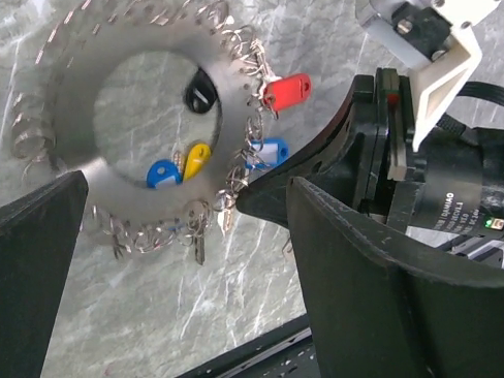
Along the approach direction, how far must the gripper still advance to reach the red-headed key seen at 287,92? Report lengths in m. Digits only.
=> 0.135
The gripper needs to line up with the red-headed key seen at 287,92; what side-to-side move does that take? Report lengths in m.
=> right by 0.069
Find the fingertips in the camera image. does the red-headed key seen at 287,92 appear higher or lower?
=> higher
